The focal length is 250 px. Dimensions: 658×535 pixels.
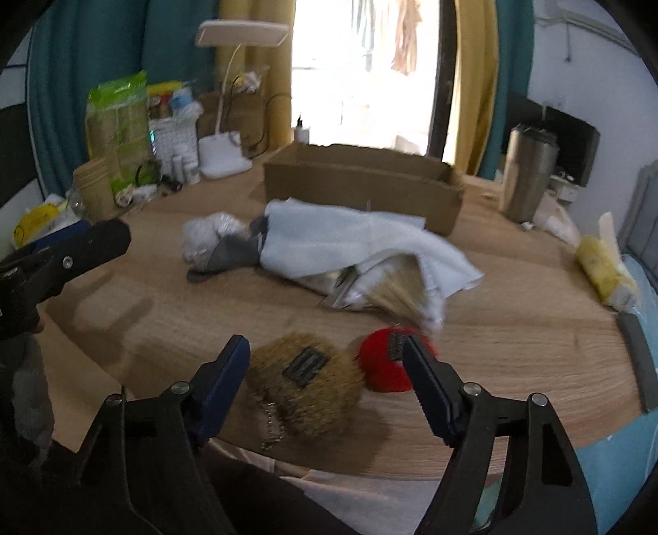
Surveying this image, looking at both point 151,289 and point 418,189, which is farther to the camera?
point 418,189

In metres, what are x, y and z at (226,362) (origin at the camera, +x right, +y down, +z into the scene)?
(-0.037, 0.035, 0.087)

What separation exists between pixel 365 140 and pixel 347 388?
215.1 cm

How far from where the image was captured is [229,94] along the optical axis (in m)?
0.41

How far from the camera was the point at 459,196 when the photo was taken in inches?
9.86

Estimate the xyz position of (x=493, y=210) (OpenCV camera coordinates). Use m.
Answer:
(0.298, -0.105, 0.370)

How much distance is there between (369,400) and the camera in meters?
0.15

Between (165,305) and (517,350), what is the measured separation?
1.047 feet

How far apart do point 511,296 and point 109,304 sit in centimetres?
42.4

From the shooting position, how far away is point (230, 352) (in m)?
0.09

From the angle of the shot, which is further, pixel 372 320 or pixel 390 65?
pixel 390 65

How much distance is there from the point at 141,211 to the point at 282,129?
0.45 m

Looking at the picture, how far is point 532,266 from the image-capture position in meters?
0.25

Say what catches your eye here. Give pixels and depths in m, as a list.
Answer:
- towel (341, 243): 0.210 m
- box (362, 185): 0.284 m
- brown pompom (304, 383): 0.127 m
- table (514, 342): 0.171 m
- tumbler (529, 173): 0.280 m

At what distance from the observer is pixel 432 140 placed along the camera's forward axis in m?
1.14

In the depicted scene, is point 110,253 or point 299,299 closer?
point 110,253

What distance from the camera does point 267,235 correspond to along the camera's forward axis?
0.782ft

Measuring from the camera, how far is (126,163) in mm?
366
